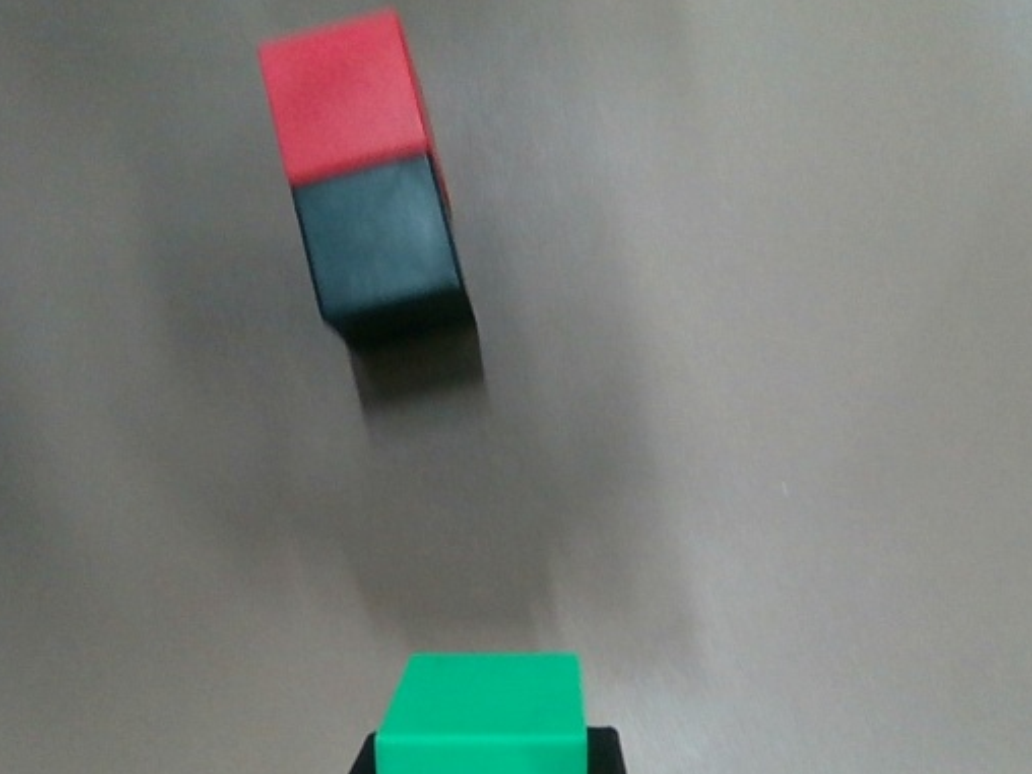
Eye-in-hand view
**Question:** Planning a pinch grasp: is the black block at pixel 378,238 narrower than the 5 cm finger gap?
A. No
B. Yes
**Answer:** B

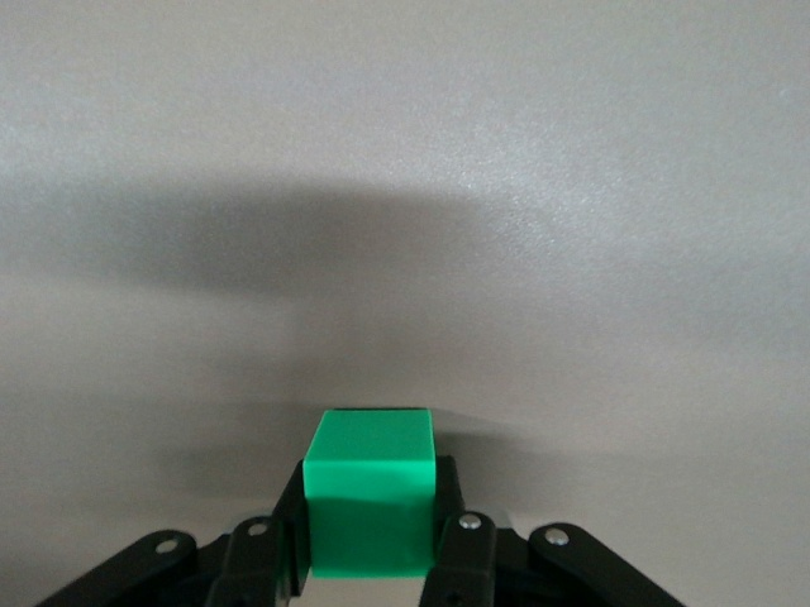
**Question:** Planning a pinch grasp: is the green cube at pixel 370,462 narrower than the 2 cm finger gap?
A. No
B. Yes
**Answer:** A

